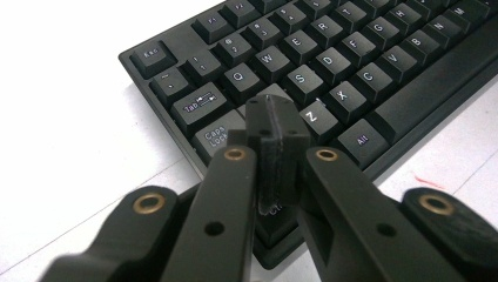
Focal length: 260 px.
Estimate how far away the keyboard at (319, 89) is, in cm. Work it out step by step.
Physical span ~ 16.7 cm
Edges: (140, 89), (477, 89)
Apparent span = 477 - 140 = 337 px
Depth = focal length * physical span / apparent span = 260 * 16.7 / 337 = 12.9 cm
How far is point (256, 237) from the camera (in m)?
0.097
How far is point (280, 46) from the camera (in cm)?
13.5
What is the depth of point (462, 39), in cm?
14.0
